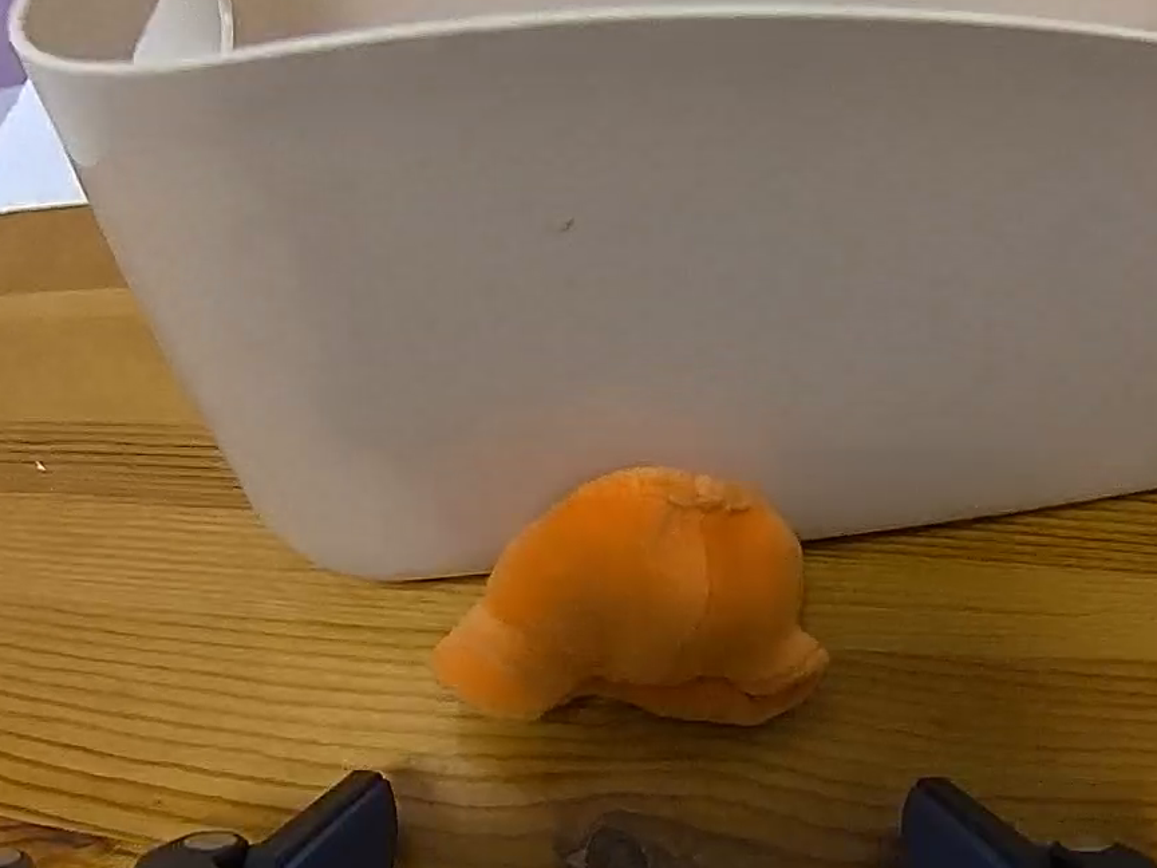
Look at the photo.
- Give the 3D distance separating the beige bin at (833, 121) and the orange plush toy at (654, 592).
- About 7.3 centimeters
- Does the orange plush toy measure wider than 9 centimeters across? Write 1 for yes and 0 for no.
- 0
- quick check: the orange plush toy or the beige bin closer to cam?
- The beige bin
